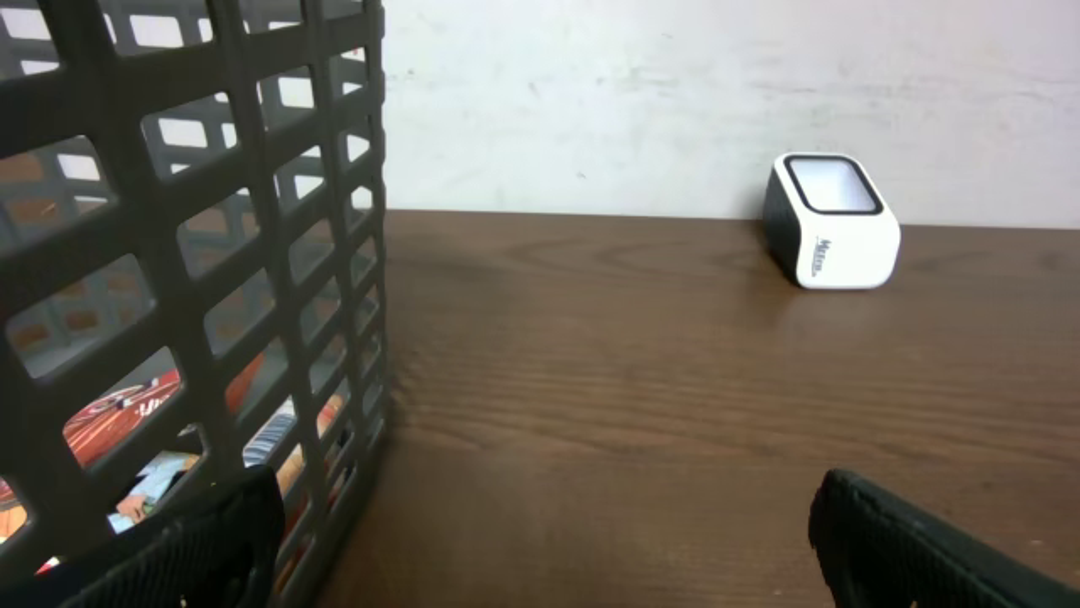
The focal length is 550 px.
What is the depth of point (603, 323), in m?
0.430
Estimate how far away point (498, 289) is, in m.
0.471
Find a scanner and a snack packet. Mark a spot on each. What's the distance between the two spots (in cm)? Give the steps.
Scanner: at (836, 228), depth ≈ 45.3 cm
Snack packet: at (127, 406), depth ≈ 21.8 cm
Gap across the image ≈ 42.3 cm
Depth gap = 45.3 - 21.8 = 23.5 cm
Total distance = √(gap across the image² + depth gap²) = √(42.3² + 23.5²) = 48.4 cm
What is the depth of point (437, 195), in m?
0.603
